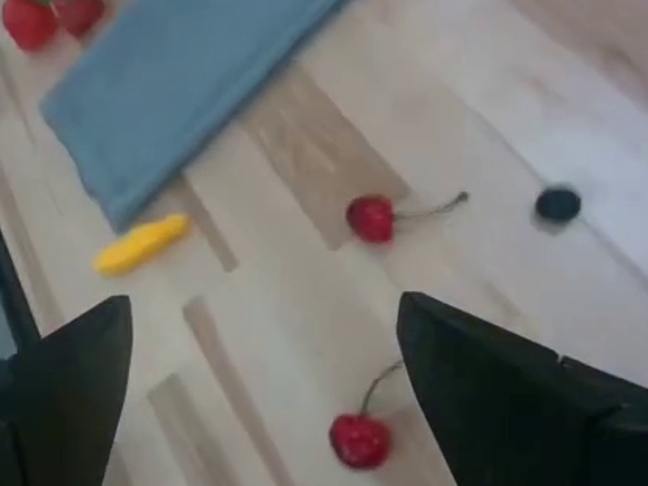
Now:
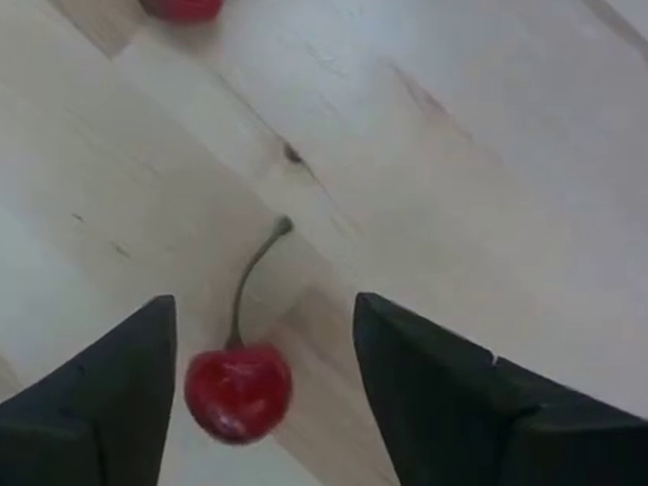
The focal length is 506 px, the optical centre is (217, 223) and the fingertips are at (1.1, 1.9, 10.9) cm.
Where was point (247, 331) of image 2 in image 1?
[376, 415]
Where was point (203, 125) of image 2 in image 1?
[372, 294]
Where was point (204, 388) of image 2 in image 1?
[340, 433]
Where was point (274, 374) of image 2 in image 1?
[381, 437]
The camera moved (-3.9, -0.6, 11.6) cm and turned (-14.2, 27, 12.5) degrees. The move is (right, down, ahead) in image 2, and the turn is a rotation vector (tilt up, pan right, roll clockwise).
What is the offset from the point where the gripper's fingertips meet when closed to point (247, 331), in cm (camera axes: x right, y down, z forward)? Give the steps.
Same point in image 1: (376, 415)
Lens distortion: small
With the camera's turn undone = (376, 415) rotated by (14.2, -27, -12.5) degrees = (152, 265)
Disparity in x = 152 − 247 = -95 px
Pixels from centre = 152 − 217 = -65 px
Depth = (focal length × move right − pixels from centre × move ahead) / disparity = (506 × (-3.9) − (-65) × 11.6) / (-95) = (-1973.4 − (-754)) / (-95) = -1219.4 / (-95) = 12.8 cm
Right of the camera = (x − centre x) × depth / focal length = (247 − 217) × 12.8 / 506 = 0.8 cm
Down from the camera = (y − centre y) × depth / focal length = (331 − 223) × 12.8 / 506 = 2.7 cm
From the fingertips = (right, down, depth) − fingertips = (0.8, 2.7, 12.8) − (1.1, 1.9, 10.9) = (-0.3, 0.8, 1.9) cm
Between the fingers? maybe
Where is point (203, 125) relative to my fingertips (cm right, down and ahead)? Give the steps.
Same point in image 1: (372, 294)
Lens distortion: small
With the camera's turn undone = (372, 294) rotated by (14.2, -27, -12.5) degrees = (126, 158)
Disparity in x = 126 − 203 = -77 px
Pixels from centre = 126 − 217 = -91 px
Depth = (focal length × move right − pixels from centre × move ahead) / disparity = (506 × (-3.9) − (-91) × 11.6) / (-77) = (-1973.4 − (-1055.6)) / (-77) = -917.8 / (-77) = 11.9 cm
Right of the camera = (x − centre x) × depth / focal length = (203 − 217) × 11.9 / 506 = -0.3 cm
Down from the camera = (y − centre y) × depth / focal length = (125 − 223) × 11.9 / 506 = -2.3 cm
From the fingertips = (right, down, depth) − fingertips = (-0.3, -2.3, 11.9) − (1.1, 1.9, 10.9) = (-1.4, -4.2, 1.0) cm
Between the fingers? no
